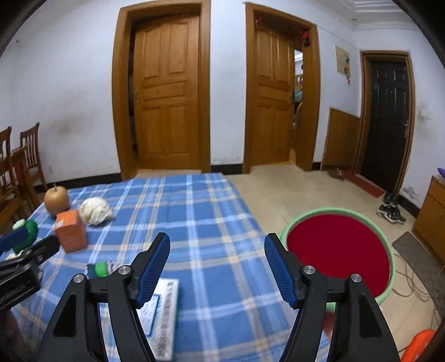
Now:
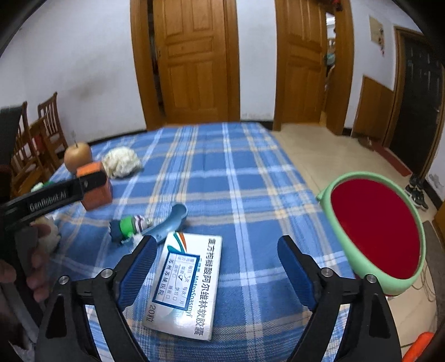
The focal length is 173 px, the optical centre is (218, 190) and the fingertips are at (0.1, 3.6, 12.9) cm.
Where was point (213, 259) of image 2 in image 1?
[171, 298]
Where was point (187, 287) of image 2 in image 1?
[151, 319]
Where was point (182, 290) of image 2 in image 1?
[146, 322]
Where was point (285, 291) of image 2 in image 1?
[238, 323]
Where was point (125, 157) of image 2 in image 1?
[99, 207]
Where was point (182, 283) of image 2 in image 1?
[146, 316]
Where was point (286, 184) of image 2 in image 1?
[241, 232]
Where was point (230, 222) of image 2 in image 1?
[188, 268]
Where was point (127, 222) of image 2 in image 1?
[101, 266]
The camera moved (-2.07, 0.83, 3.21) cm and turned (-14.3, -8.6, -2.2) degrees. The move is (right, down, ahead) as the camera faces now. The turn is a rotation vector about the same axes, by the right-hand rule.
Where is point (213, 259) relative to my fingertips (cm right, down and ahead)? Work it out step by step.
In image 1: (171, 298)
Lens distortion: too large to triangulate
Depth by eye: about 12.7 cm
Right of the camera: about -0.4 cm
Down from the camera: about 5.4 cm
Offset = (right, down, depth) - fingertips = (-0.4, 5.4, 12.7) - (0.1, 3.6, 12.9) = (-0.5, 1.8, -0.2) cm
Is that point where the fingertips would close? maybe
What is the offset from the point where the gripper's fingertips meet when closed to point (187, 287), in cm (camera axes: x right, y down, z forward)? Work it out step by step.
In image 1: (151, 319)
Lens distortion: too large to triangulate
Depth by eye: about 11.1 cm
Right of the camera: about -2.2 cm
Down from the camera: about 7.1 cm
Offset = (right, down, depth) - fingertips = (-2.2, 7.1, 11.1) - (0.1, 3.6, 12.9) = (-2.3, 3.5, -1.8) cm
Is that point where the fingertips would close? no
